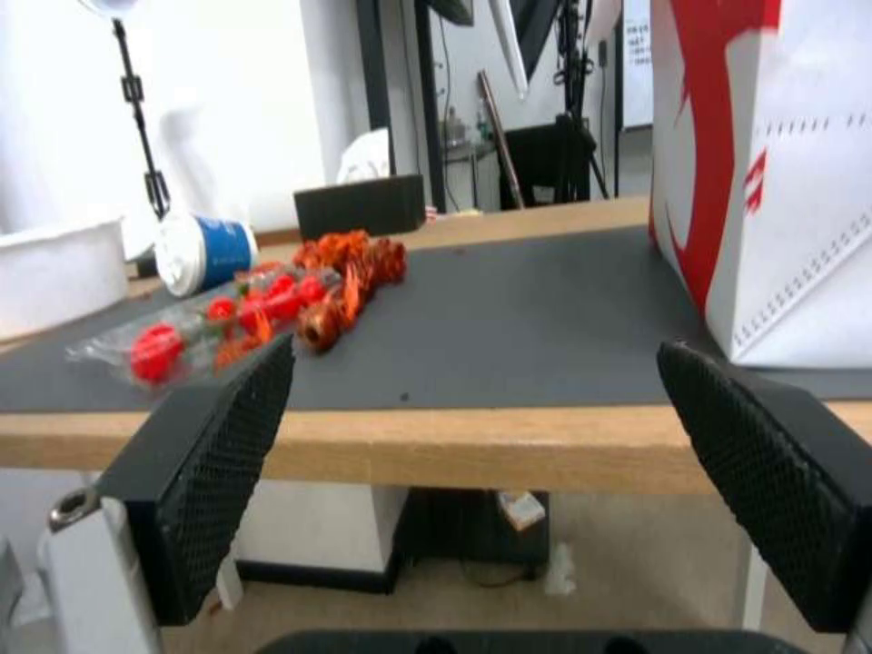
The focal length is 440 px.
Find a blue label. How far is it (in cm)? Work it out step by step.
Position in the image: (228, 252)
Opposite edges: (205, 253), (249, 249)
Apparent span = sqrt((249 - 205)^2 + (253 - 249)^2) = 44 px
Real span: about 6.9 cm
Depth = focal length * real span / apparent span = 440 * 6.9 / 44 = 69.0 cm
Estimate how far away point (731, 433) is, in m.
0.088
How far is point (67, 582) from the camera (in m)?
0.060
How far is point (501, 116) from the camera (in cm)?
276.0
